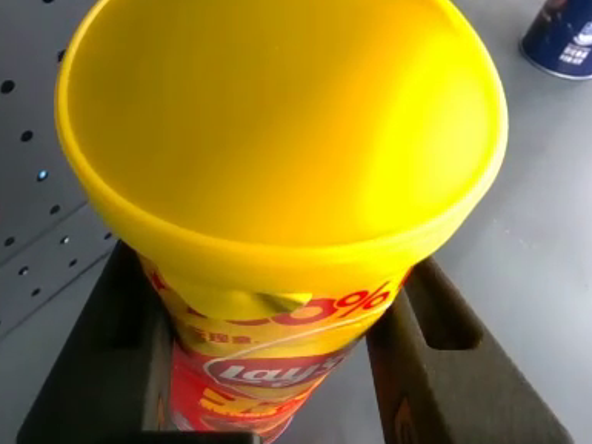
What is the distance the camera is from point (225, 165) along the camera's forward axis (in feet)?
0.197

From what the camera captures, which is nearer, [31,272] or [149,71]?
[149,71]

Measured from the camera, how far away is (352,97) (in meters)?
0.068

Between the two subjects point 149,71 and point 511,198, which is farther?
point 511,198

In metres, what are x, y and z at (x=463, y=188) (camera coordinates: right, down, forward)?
(0.020, -0.004, 0.064)

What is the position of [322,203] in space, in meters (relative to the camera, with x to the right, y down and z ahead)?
(0.003, -0.002, 0.060)

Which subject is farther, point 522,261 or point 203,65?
point 522,261

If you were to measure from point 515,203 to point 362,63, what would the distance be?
0.990 ft

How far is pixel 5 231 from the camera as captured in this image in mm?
214

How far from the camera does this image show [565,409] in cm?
26.3

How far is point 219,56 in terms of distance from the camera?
67mm

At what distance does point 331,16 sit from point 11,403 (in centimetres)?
24.2

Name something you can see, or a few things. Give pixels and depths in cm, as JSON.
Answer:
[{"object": "held can", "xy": [282, 163], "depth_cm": 6.1}]

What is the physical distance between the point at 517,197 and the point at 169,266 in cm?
32.6

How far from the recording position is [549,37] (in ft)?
1.358

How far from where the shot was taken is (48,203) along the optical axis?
0.751 ft

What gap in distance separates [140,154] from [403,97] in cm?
3.6

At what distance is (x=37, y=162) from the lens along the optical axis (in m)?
0.210
